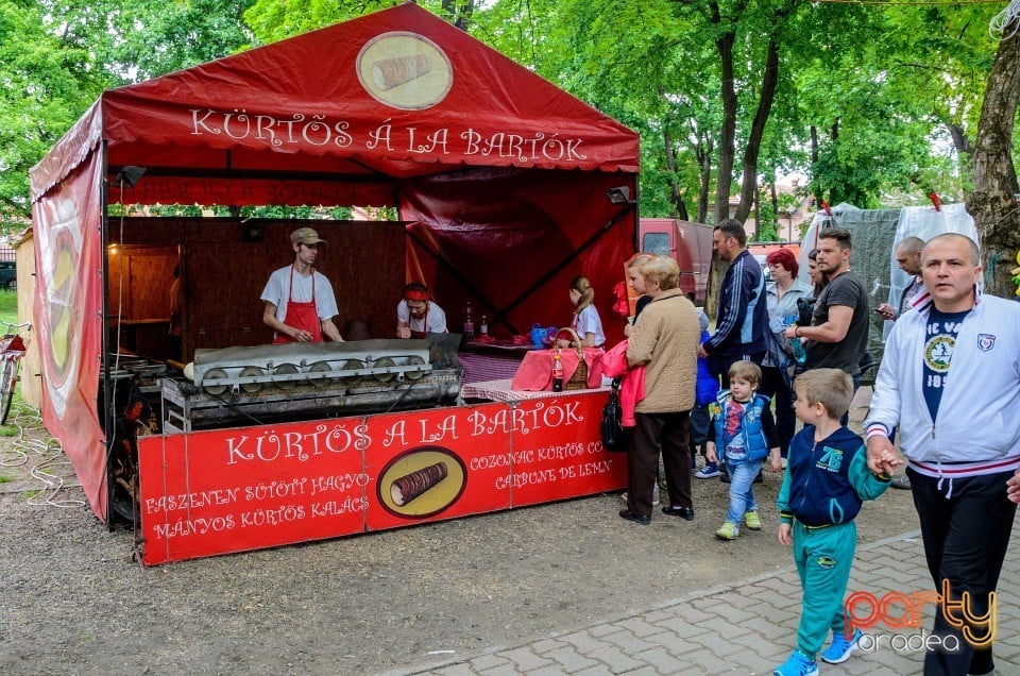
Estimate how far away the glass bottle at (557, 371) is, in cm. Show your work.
Edges: (557, 351), (557, 392)
Real size ≈ 30.4 cm
Size in pixels = 392 - 351 = 41 px
Focal length ≈ 880 px
Depth = focal length * real size / size in pixels = 880 * 30.4 / 41 = 652.5 cm
